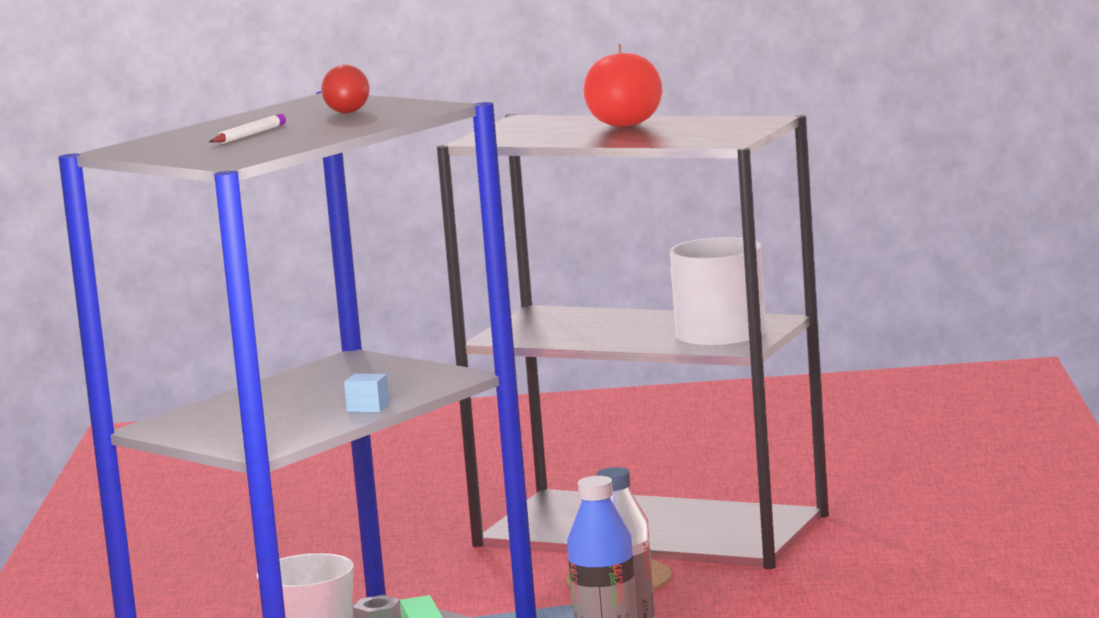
Query: Is the gap between the camera and the mug at (713,291) smaller than 6.5 m?
(A) Yes
(B) No
Result: A
Query: How far is the ball at (345,88) from where the picture was taken?
(A) 2.5 m
(B) 5.2 m
Result: A
Query: Check: the pen at (249,129) nearer than 2 m to camera?
(A) Yes
(B) No
Result: B
Query: What is the depth value of the bottle at (600,555)?
(A) 2.5 m
(B) 1.2 m
(C) 0.6 m
Result: A
Query: Compute the depth of the surface at (741,395) in camera coordinates.
(A) 2.4 m
(B) 3.3 m
Result: B
Query: please estimate depth for the surface at (343,292)
(A) 4.4 m
(B) 2.6 m
(C) 7.4 m
Result: B
